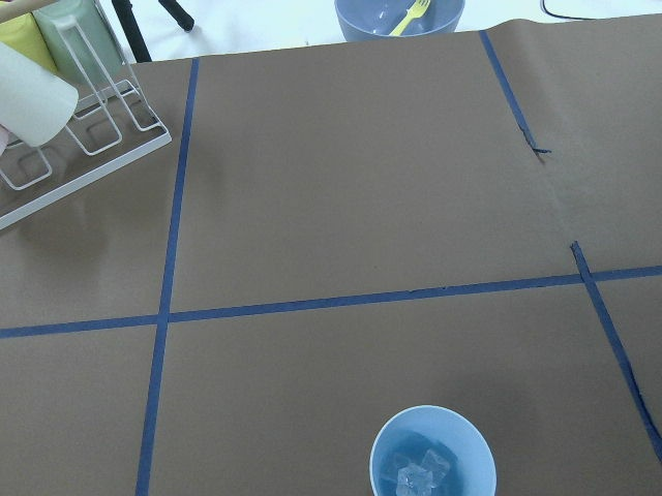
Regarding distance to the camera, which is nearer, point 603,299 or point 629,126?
point 603,299

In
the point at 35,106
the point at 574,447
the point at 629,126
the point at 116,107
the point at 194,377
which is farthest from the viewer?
the point at 116,107

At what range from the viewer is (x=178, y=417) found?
39.9 centimetres

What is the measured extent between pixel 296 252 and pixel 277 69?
28.9cm

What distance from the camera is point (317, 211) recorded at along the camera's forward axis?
1.661 feet

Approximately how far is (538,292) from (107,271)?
1.366 feet

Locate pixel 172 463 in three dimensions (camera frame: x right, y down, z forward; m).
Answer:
(-0.126, 0.168, 0.380)

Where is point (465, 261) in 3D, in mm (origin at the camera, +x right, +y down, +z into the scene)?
(130, 11, 464)

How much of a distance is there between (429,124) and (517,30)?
0.220 metres

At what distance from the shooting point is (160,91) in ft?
2.051

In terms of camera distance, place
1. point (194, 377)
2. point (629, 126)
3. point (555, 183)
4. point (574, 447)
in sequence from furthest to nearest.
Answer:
1. point (629, 126)
2. point (555, 183)
3. point (194, 377)
4. point (574, 447)

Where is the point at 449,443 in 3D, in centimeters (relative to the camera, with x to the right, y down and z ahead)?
(8.3, 13.5, 33.7)

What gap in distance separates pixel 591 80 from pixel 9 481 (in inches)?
28.79

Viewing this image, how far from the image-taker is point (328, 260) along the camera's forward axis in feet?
1.551

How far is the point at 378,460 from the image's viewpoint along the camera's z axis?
0.318 meters

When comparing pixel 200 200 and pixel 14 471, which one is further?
pixel 200 200

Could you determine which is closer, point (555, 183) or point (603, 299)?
point (603, 299)

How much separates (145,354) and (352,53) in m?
0.461

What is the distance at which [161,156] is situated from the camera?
562mm

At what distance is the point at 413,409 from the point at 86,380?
29.0 centimetres

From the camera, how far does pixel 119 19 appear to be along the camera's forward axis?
2.389 feet

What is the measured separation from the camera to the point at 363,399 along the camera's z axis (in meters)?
0.399

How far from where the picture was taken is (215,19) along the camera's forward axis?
884mm
